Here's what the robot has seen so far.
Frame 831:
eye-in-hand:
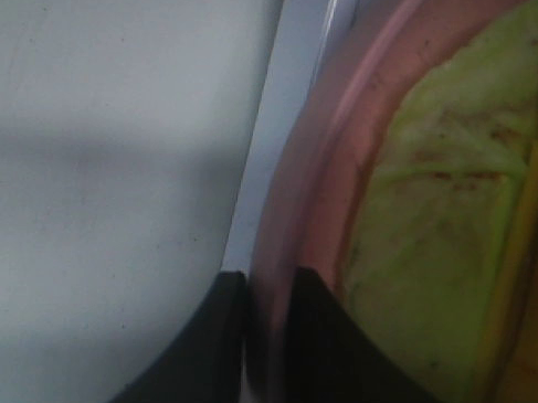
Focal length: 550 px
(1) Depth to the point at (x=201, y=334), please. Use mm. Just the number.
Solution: 90
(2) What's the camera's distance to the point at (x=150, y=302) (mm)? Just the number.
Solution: 198
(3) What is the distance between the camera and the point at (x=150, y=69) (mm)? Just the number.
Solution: 177
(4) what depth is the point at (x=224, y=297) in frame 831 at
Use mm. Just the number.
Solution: 103
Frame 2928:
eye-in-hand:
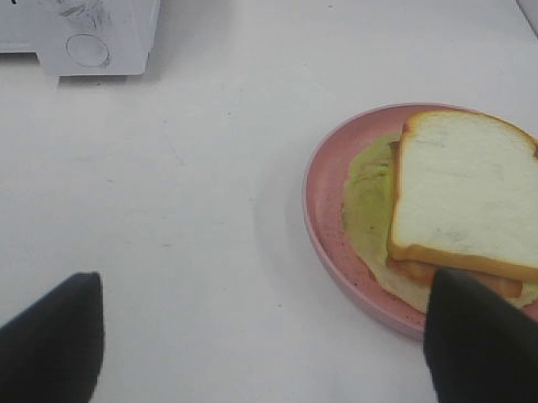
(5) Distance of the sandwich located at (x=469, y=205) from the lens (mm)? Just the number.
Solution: 379
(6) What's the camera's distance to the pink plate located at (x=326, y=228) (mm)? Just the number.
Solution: 423
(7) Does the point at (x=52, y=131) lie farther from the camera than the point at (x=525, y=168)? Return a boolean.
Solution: true
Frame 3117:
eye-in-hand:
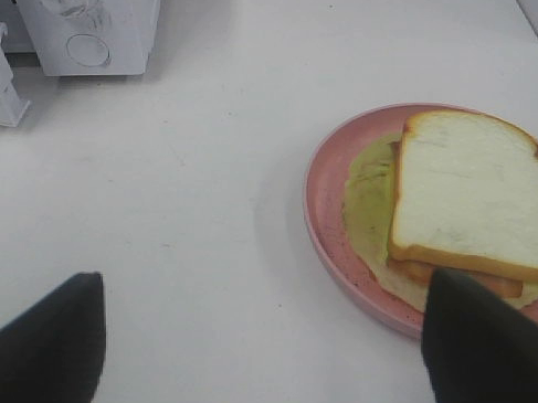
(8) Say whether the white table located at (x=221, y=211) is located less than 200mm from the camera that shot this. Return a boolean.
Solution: false
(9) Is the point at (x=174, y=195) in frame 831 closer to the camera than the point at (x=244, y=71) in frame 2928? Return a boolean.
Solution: true
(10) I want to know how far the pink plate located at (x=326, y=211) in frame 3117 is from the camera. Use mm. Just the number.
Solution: 431
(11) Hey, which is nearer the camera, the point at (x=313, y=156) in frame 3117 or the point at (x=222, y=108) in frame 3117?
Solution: point at (x=313, y=156) in frame 3117
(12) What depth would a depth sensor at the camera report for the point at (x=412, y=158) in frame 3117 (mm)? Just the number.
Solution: 403
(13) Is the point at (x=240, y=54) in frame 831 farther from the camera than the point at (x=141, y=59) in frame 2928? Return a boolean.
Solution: false
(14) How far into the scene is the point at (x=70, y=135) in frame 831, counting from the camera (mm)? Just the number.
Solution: 172
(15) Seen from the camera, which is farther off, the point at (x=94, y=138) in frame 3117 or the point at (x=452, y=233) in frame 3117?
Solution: point at (x=94, y=138) in frame 3117
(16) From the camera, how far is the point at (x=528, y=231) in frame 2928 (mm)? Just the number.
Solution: 368
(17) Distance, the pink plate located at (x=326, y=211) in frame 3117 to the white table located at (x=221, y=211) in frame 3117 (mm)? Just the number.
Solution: 83
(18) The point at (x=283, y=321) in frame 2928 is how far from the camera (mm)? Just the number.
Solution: 383
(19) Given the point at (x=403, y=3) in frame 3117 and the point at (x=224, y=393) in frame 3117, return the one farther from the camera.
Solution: point at (x=403, y=3) in frame 3117
